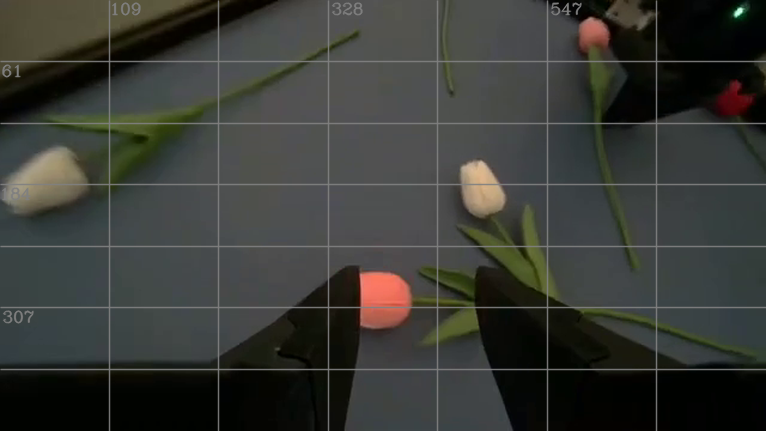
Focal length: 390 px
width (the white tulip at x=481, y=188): 32 mm.
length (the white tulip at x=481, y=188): 46 mm.
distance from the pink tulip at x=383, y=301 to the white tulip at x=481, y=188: 123 mm.
